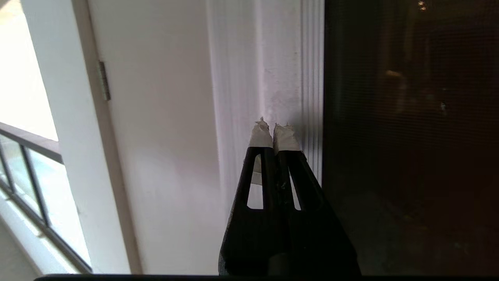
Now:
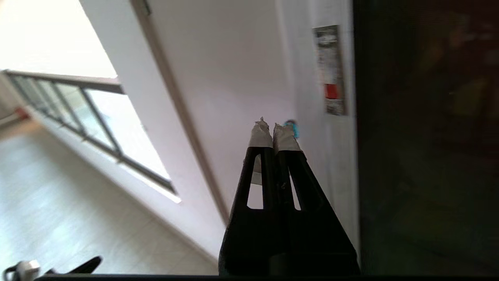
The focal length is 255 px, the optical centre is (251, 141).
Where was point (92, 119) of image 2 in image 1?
[25, 175]
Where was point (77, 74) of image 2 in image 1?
[22, 128]
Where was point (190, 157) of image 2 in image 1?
[122, 259]
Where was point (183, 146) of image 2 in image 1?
[116, 244]
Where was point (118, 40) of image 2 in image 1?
[70, 114]
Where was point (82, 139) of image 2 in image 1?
[7, 198]
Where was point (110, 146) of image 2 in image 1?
[37, 214]
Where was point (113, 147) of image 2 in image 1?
[40, 215]
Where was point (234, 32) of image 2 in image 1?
[193, 142]
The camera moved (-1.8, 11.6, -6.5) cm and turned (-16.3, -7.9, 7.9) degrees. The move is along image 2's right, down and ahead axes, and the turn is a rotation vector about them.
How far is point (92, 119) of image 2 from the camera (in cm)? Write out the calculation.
Same point in image 1: (25, 175)
Lens distortion: small
Without the rotation = (25, 175) rotated by (16.3, 7.9, -7.9) degrees = (85, 128)
Disparity in y = 128 - 119 = 9 px, too small to triangulate
Depth by eye: about 236.8 cm
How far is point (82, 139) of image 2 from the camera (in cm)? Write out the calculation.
Same point in image 1: (7, 198)
Lens distortion: small
Without the rotation = (7, 198) rotated by (16.3, 7.9, -7.9) degrees = (77, 149)
Disparity in y = 149 - 139 = 10 px
Pixels from centre = 149 - 141 = 8 px
Depth = (focal length * move down - pixels from centre * move ahead) / disparity = (255 * 11.6 - 8 * (-6.5)) / 10 = (2958 - (-52)) / 10 = 3010 / 10 = 301.0 cm
